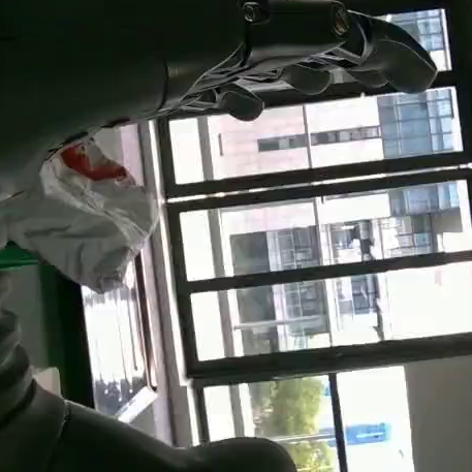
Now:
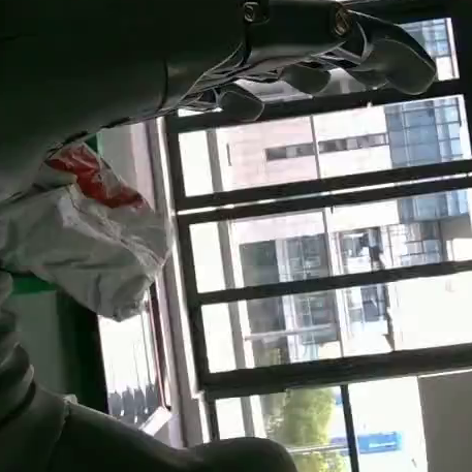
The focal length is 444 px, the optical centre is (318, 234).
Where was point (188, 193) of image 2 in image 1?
[178, 181]
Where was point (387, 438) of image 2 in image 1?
[375, 428]
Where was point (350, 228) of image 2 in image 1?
[341, 221]
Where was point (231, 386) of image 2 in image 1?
[220, 374]
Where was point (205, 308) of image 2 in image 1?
[194, 296]
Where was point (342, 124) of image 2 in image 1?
[335, 116]
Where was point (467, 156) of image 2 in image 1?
[458, 148]
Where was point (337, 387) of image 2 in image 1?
[325, 377]
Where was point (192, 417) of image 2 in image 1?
[180, 404]
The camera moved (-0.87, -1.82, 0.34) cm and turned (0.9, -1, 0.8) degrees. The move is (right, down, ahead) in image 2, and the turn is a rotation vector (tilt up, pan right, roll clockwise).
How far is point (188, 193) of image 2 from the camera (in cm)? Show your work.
In image 1: (178, 181)
Lens distortion: small
Without the rotation = (178, 181) rotated by (-0.9, 1, -0.8) degrees = (186, 190)
Parallax in y = 190 - 193 = -3 px, too small to triangulate
Depth by eye ~ 281.7 cm
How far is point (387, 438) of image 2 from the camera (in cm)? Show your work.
In image 1: (375, 428)
Lens distortion: small
Without the rotation = (375, 428) rotated by (-0.9, 1, -0.8) degrees = (386, 436)
Parallax in y = 436 - 438 = -2 px, too small to triangulate
Depth by eye ~ 262.4 cm
